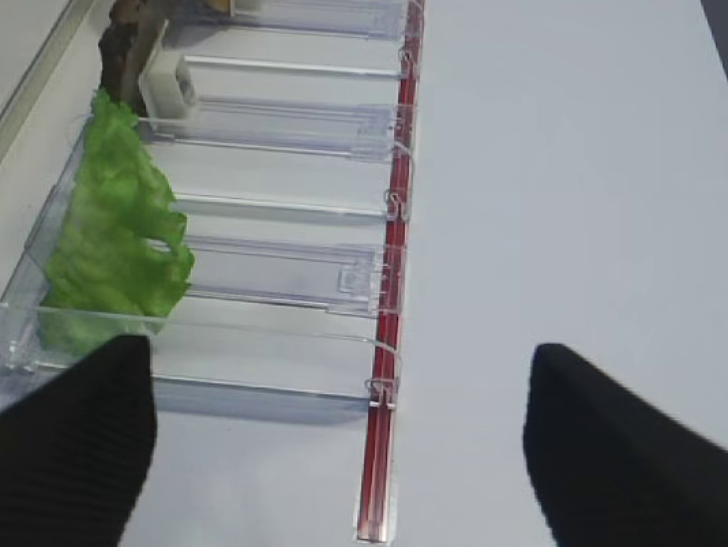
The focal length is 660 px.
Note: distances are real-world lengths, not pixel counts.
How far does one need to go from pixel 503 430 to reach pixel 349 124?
201 mm

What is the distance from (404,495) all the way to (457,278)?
111mm

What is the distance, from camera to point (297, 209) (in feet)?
1.190

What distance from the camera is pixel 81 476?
9.2cm

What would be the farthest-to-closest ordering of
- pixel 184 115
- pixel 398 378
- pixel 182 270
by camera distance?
1. pixel 184 115
2. pixel 398 378
3. pixel 182 270

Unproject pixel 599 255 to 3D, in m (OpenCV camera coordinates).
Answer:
(0.122, -0.009, 0.351)

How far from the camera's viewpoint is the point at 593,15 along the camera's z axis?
1.522 feet

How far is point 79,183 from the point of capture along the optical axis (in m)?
0.280

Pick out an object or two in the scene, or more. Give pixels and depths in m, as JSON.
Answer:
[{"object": "red strip", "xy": [379, 433], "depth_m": 0.295}]

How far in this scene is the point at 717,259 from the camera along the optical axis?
351 mm

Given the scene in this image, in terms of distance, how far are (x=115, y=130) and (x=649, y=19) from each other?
1.241ft

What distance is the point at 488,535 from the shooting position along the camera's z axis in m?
0.274

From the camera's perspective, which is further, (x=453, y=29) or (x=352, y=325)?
(x=453, y=29)

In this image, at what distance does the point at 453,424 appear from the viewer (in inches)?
11.74

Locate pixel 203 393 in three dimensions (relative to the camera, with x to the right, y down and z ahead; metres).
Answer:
(-0.072, 0.054, 0.303)

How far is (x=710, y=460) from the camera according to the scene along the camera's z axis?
0.269 ft

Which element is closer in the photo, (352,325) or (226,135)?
(352,325)

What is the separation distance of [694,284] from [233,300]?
23.2 centimetres
